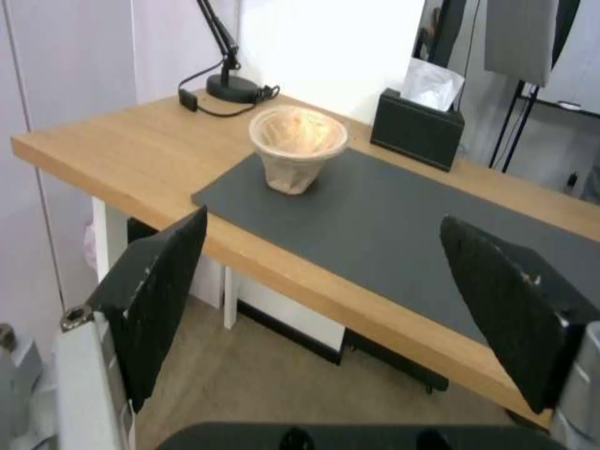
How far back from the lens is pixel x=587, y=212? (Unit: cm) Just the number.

70.2

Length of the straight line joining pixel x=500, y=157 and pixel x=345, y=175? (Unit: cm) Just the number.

274.4

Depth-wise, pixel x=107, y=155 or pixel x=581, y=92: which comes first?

pixel x=107, y=155

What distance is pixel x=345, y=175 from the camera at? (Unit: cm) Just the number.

55.6

